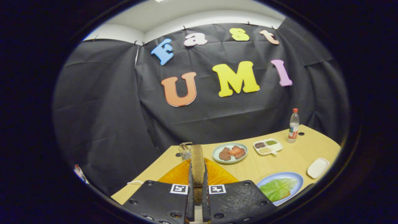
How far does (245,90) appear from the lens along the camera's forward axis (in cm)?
75.9

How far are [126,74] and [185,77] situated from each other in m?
0.589

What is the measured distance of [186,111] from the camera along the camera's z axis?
0.833 metres

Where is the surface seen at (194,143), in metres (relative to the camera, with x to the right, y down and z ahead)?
(-0.069, 0.298, 0.852)

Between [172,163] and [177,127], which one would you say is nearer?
[172,163]

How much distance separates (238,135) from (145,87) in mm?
976

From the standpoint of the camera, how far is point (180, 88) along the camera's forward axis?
2.687 feet

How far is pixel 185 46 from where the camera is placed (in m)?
0.752

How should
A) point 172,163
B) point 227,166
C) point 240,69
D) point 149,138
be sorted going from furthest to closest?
point 149,138
point 240,69
point 172,163
point 227,166

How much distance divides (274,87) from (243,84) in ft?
1.023

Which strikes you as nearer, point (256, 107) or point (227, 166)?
point (227, 166)

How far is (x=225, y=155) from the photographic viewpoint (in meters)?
0.498

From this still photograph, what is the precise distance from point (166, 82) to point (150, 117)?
0.403 m

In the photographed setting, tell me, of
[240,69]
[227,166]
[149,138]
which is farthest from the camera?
[149,138]

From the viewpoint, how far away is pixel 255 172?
0.311m

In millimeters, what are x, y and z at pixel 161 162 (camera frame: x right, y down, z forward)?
(-253, 354, 518)

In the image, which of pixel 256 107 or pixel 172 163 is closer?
pixel 172 163

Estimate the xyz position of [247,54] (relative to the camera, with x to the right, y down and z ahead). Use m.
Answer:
(0.414, -0.621, 0.691)

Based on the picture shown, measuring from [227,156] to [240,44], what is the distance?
1065 mm

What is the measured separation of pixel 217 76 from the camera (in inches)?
30.41

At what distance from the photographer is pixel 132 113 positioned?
0.704 metres

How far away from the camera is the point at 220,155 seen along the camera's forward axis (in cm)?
51.4

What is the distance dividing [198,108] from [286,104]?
0.833m
